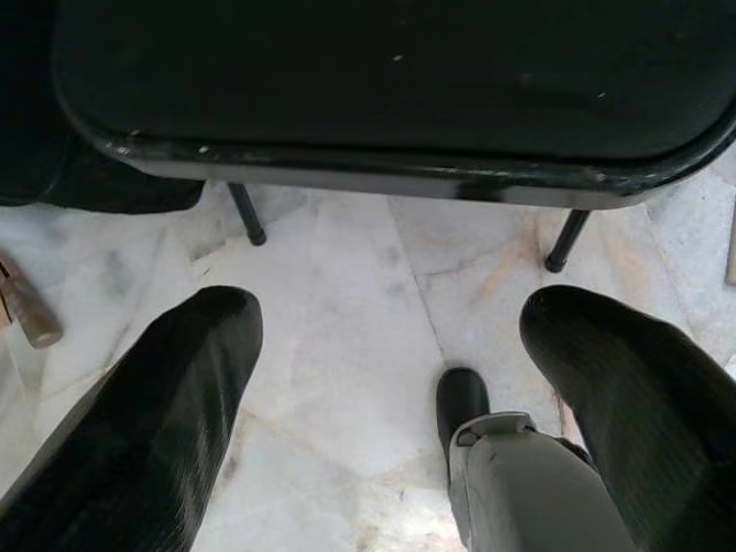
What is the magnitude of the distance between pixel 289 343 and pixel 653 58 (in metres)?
0.55

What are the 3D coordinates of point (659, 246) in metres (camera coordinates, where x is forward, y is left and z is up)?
(0.617, -0.381, 0.045)

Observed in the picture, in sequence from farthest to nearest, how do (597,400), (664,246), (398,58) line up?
(664,246) > (398,58) > (597,400)

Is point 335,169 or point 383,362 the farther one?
point 383,362

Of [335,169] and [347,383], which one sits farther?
[347,383]

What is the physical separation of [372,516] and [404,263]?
354 mm

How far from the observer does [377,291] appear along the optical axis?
654 millimetres

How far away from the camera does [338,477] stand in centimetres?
65.2

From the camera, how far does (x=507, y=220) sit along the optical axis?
25.05 inches

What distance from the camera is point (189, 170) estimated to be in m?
0.27

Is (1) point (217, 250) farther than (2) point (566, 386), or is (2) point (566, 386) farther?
(1) point (217, 250)

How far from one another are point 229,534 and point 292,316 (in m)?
0.33

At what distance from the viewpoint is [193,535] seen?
7.3cm

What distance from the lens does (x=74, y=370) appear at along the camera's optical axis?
71.9 centimetres

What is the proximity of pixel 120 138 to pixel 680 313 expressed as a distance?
0.67 meters

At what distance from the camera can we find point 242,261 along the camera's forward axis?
2.235 ft

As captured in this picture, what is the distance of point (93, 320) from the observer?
0.72 metres

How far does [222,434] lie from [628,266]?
65.4 cm

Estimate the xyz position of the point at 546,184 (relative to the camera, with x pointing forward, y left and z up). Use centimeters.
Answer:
(22.8, -8.5, 4.7)

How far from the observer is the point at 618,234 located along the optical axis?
2.042 feet

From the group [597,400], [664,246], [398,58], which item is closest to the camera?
[597,400]

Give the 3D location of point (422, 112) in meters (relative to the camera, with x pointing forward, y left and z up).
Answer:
(0.229, -0.024, 0.083)

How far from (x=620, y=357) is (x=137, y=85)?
27.4 cm
